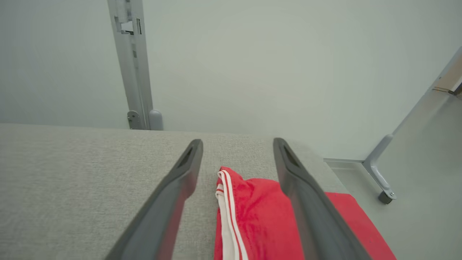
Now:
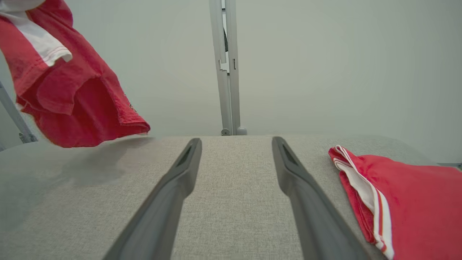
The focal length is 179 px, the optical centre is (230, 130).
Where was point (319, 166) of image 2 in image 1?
[201, 192]
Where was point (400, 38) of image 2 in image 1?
[332, 31]
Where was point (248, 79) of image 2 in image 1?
[160, 50]
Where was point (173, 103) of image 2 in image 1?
[52, 70]
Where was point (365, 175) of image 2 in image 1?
[242, 219]
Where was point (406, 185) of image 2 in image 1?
[288, 237]
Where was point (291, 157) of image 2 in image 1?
on the gripper
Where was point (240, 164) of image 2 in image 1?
[85, 190]
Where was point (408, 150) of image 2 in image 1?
[312, 162]
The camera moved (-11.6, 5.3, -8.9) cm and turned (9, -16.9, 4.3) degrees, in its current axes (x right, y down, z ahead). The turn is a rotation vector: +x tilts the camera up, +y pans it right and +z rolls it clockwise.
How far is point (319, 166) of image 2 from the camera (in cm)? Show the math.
In image 1: (201, 192)
Lens distortion: small
Corrected for the turn = (201, 192) rotated by (-9, 16.9, -4.3) degrees = (260, 226)
Disparity in y = 226 - 166 = 60 px
Pixels from centre = 226 - 130 = 96 px
Depth = (focal length · move down - pixels from centre · move ahead) / disparity = (179 · 5.3 - 96 · (-8.9)) / 60 = (948.7 - (-854.4)) / 60 = 1803.1 / 60 = 30.1 cm
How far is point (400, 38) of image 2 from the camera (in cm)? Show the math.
In image 1: (332, 31)
Lens distortion: too large to triangulate
Estimated depth ≈ 52.2 cm
